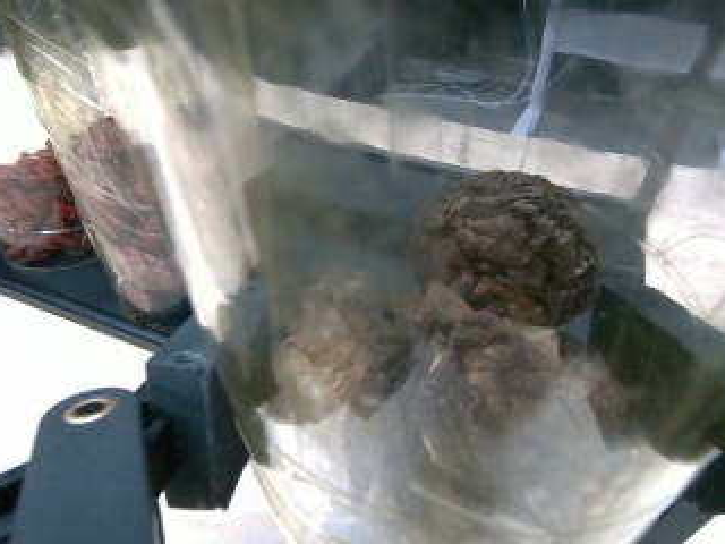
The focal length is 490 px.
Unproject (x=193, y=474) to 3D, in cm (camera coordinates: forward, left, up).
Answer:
(7.2, 2.4, -2.9)

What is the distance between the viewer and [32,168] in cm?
22.8

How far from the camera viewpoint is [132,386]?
0.216m

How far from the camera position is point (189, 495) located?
0.073 m

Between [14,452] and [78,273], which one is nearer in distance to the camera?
[14,452]

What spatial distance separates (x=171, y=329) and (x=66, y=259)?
3.14 inches

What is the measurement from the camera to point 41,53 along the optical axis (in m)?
0.152

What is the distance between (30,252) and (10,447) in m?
0.098

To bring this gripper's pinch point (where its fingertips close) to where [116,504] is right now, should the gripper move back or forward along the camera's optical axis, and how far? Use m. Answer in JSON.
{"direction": "back", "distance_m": 0.060}

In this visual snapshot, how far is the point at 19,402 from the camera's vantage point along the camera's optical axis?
0.697 feet

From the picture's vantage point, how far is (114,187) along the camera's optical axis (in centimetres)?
17.7

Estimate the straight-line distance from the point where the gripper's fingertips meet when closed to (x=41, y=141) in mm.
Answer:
205

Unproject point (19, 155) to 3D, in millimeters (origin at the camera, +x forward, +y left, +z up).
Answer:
(224, 149, 51)

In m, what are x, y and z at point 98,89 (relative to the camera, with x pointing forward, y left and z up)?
(0.155, 0.080, 0.056)

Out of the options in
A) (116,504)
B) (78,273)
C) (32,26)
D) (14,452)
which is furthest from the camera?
(78,273)

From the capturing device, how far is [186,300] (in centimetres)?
21.9

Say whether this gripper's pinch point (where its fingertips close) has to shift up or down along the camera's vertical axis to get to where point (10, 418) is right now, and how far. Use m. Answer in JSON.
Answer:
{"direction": "down", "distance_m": 0.053}

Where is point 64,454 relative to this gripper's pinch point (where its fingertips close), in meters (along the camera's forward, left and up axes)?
(-0.053, 0.050, -0.014)

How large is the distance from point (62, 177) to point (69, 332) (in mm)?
72

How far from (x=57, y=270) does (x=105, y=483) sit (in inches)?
9.41

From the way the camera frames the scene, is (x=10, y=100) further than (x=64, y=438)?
Yes

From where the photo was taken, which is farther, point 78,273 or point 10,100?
point 78,273

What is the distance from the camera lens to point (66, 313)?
0.786 ft

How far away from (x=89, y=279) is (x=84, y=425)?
21.2 centimetres

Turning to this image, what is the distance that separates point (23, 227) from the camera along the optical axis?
24.2cm

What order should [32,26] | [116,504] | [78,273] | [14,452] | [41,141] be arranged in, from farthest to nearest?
[78,273] > [41,141] > [14,452] > [32,26] > [116,504]
